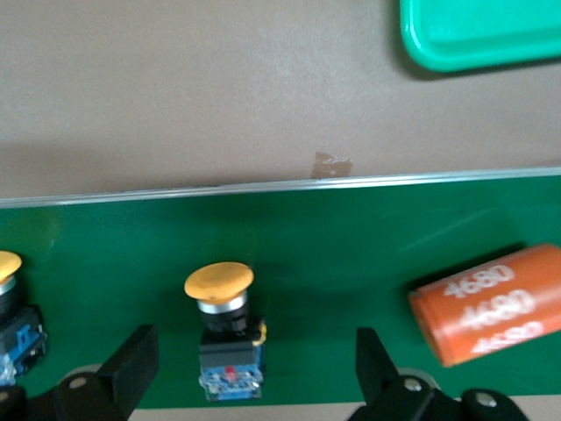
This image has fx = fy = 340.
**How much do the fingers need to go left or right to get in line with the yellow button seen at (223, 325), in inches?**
I'd say 0.9 inches left.

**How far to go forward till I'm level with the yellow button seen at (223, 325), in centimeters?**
Estimated 2.8 centimeters.

